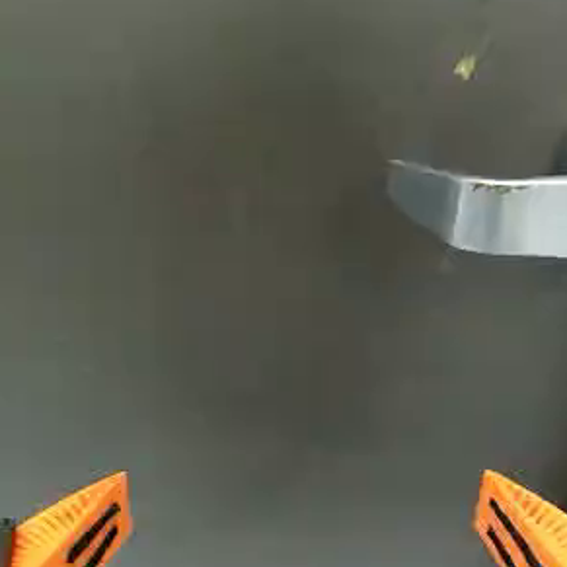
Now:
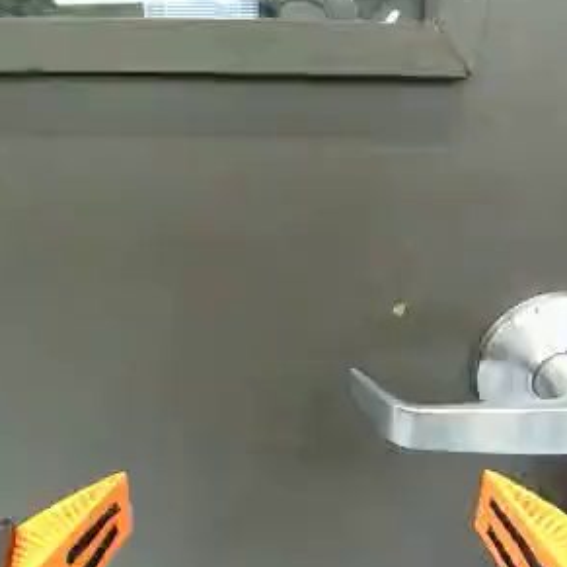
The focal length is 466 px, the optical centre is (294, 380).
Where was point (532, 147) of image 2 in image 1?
out of view
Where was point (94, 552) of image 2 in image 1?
on the gripper
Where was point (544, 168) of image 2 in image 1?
out of view
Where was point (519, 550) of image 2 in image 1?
on the gripper
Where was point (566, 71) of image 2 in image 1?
out of view
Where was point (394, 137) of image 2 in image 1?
out of view
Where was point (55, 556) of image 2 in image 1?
on the gripper
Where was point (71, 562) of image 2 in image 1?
on the gripper
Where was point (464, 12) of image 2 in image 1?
out of view
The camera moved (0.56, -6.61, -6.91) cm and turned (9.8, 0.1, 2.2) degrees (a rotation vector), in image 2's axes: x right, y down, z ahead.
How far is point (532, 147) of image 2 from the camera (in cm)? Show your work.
Same point in image 1: out of view, so can't triangulate
Estimated depth ≈ 23.2 cm
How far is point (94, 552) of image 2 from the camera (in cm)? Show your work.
Same point in image 1: it moves with the camera, so can't triangulate
Estimated depth ≈ 16.2 cm
